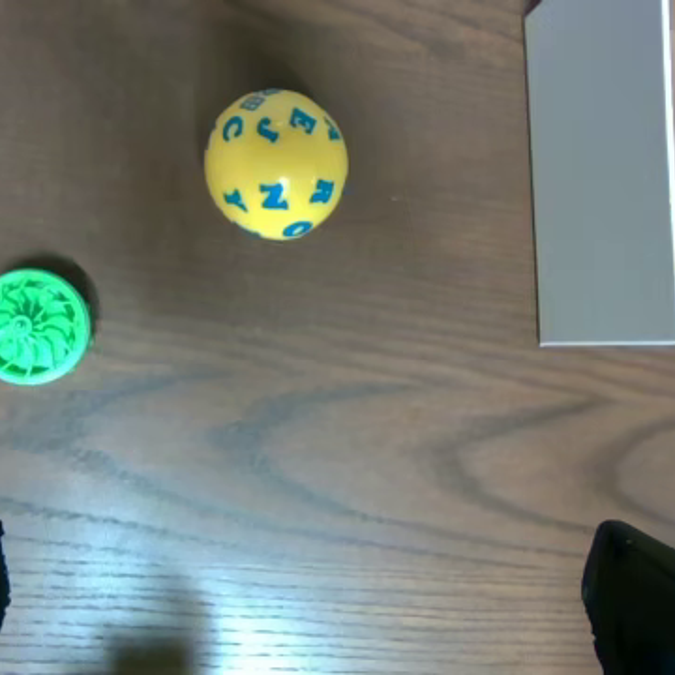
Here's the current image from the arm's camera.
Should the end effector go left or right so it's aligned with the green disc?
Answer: left
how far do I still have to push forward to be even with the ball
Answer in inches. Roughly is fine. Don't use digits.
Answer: seven inches
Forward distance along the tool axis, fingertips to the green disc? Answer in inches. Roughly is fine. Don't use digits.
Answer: seven inches
